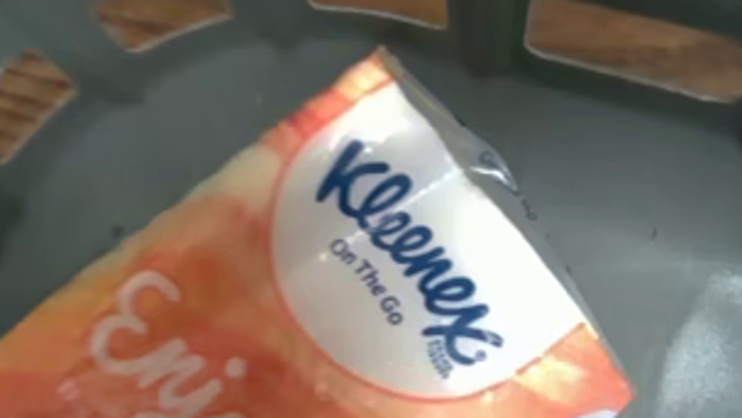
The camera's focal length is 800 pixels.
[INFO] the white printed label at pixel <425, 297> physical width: 3.5 centimeters
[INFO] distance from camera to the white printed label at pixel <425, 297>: 9.1 centimeters
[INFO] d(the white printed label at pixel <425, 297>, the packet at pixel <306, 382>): 1.7 centimeters
